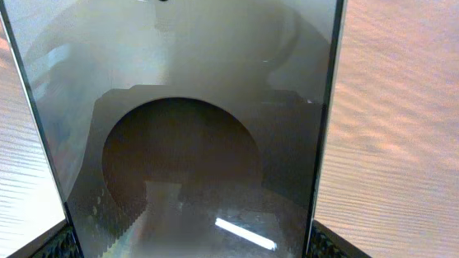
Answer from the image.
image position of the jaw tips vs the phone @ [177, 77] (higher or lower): lower
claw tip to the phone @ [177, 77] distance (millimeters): 55
